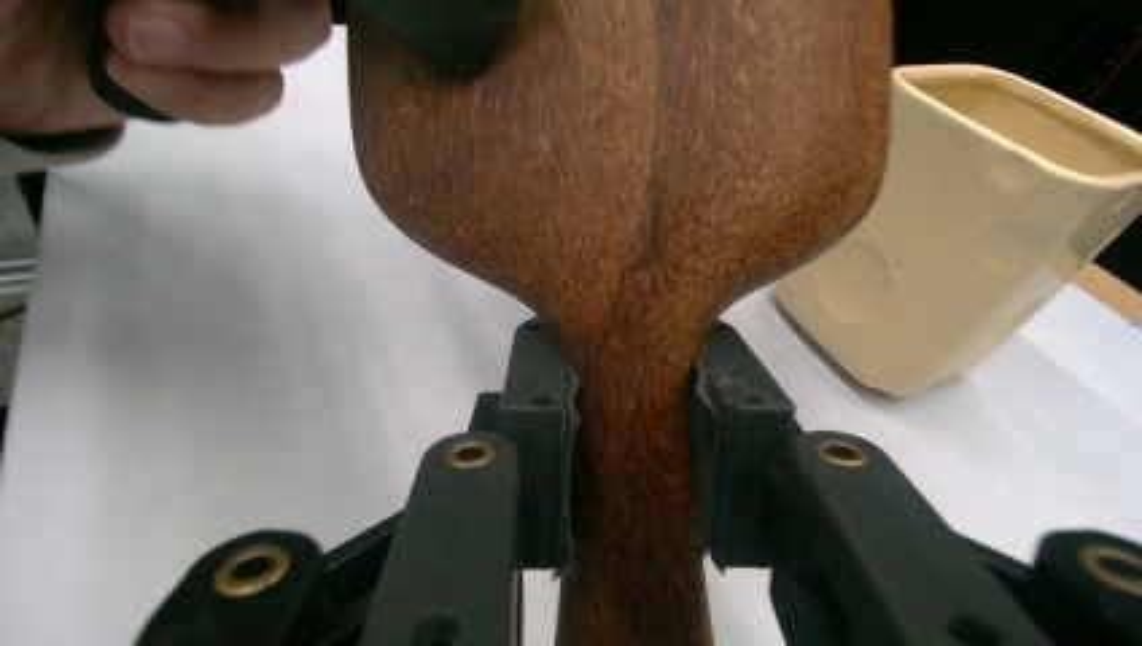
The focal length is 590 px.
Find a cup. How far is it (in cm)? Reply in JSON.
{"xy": [1008, 197], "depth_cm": 18.0}
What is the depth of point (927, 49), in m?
1.36
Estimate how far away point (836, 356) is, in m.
0.25
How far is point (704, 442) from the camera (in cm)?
7.9
